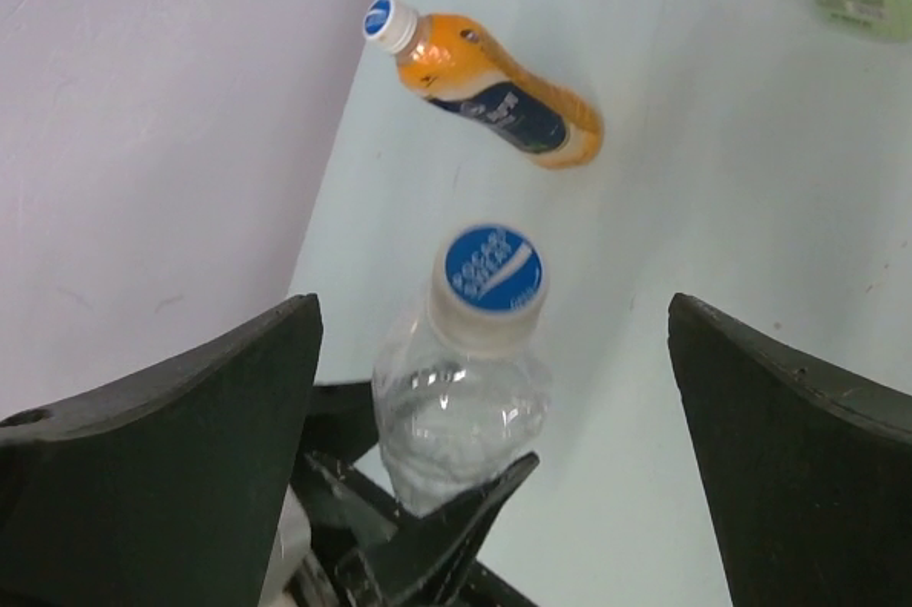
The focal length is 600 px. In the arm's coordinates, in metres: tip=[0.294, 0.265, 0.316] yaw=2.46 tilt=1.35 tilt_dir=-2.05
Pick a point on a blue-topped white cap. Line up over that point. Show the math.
Blue-topped white cap: at (488, 273)
Going straight down, the gripper lands at: (492, 310)
Offset right in the image ~ 0.002 m
Offset up in the image ~ 0.008 m
Image right, in the arm's axes = (cos(yaw), sin(yaw)) = (cos(2.46), sin(2.46)) = (-0.777, 0.630)
Image up, in the arm's axes = (-sin(yaw), cos(yaw)) = (-0.630, -0.777)
Move = offset right * image right + offset up * image up = 0.002 * (-0.777, 0.630) + 0.008 * (-0.630, -0.777) = (-0.007, -0.005) m
Goal = tip + move = (0.294, 0.265) + (-0.007, -0.005) = (0.287, 0.260) m
Length of the move = sqrt((-0.007)**2 + (-0.005)**2) = 0.009 m
Lined up before the move (within 0.02 m)? 0.009 < 0.02, so yes
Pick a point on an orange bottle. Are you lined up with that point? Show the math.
Orange bottle: at (451, 63)
Going straight down, the gripper lands at: (492, 310)
Offset right in the image ~ -0.130 m
Offset up in the image ~ 0.208 m
Image right, in the arm's axes = (cos(yaw), sin(yaw)) = (cos(2.46), sin(2.46)) = (-0.777, 0.630)
Image up, in the arm's axes = (-sin(yaw), cos(yaw)) = (-0.630, -0.777)
Move = offset right * image right + offset up * image up = -0.130 * (-0.777, 0.630) + 0.208 * (-0.630, -0.777) = (-0.030, -0.244) m
Goal = tip + move = (0.294, 0.265) + (-0.030, -0.244) = (0.264, 0.021) m
Length of the move = sqrt((-0.030)**2 + (-0.244)**2) = 0.246 m
Lined up (within 0.02 m)? 0.246 >= 0.02, so no
